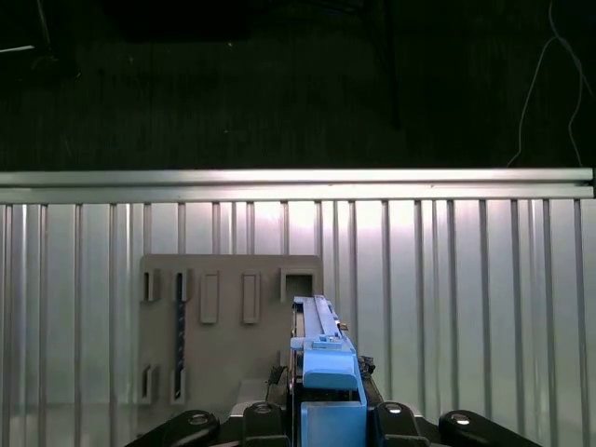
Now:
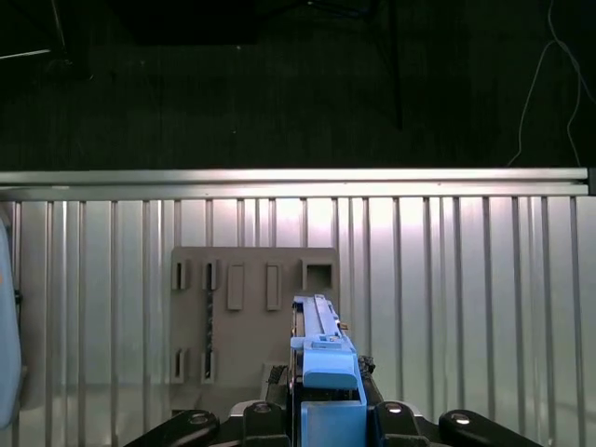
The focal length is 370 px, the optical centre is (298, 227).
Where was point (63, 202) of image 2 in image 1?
[23, 205]
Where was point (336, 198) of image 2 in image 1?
[320, 201]
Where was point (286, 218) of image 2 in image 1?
[265, 223]
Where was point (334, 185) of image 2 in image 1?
[318, 187]
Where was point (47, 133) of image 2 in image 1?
[33, 133]
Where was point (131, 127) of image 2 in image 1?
[120, 126]
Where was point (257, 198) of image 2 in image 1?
[234, 202]
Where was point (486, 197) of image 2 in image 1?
[483, 200]
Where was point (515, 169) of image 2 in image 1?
[515, 170]
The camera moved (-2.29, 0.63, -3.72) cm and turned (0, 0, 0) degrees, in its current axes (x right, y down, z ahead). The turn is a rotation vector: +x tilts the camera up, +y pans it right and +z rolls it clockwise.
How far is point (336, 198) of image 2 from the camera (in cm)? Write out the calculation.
Same point in image 1: (320, 201)
Lens distortion: small
Corrected for the turn = (320, 201) rotated by (0, 0, 0) degrees = (320, 201)
Disparity in x = 320 - 336 = -16 px
Pixels from centre = 320 - 298 = 22 px
Depth = (focal length · move right - pixels from centre · move ahead) / disparity = (370 · (-2.29) - 22 · (-3.72)) / (-16) = (-847.3 - (-81.84)) / (-16) = -765.46 / (-16) = 47.8 cm
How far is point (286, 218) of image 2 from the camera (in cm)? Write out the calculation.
Same point in image 1: (265, 223)
Lens distortion: small
Corrected for the turn = (265, 223) rotated by (0, 0, 0) degrees = (265, 223)
Disparity in x = 265 - 286 = -21 px
Pixels from centre = 265 - 298 = -33 px
Depth = (focal length · move right - pixels from centre · move ahead) / disparity = (370 · (-2.29) - (-33) · (-3.72)) / (-21) = (-847.3 - 122.76) / (-21) = -970.06 / (-21) = 46.2 cm
